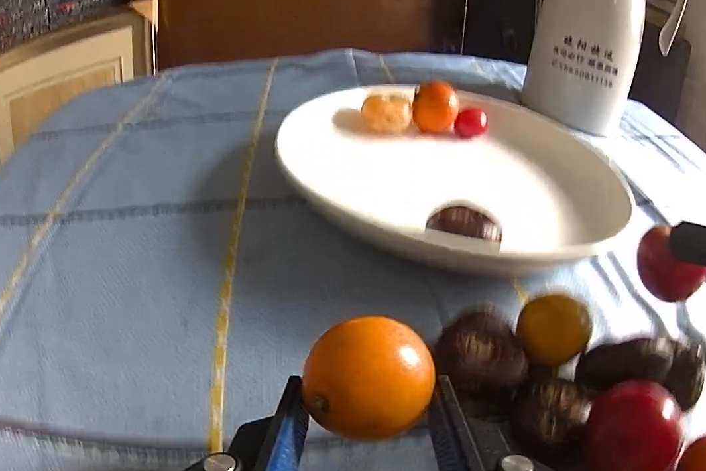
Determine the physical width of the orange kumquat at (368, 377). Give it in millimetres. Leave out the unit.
36
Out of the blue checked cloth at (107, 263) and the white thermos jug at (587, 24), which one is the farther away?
white thermos jug
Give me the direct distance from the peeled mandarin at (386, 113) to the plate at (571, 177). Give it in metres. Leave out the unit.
0.160
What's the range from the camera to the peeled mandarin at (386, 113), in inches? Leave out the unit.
12.2
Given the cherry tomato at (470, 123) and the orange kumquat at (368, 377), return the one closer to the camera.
orange kumquat
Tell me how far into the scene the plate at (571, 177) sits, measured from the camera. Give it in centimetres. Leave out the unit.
29.5
